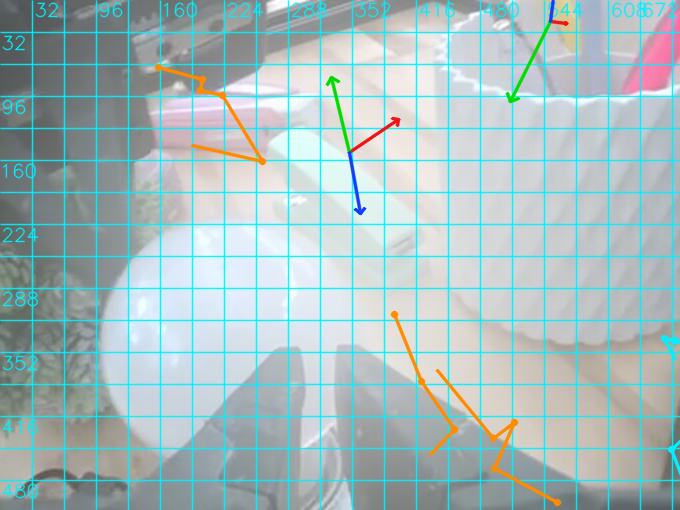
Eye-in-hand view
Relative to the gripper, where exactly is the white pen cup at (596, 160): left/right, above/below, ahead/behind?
Estimate: 99 millimeters right, 26 millimeters up and 100 millimeters forward.
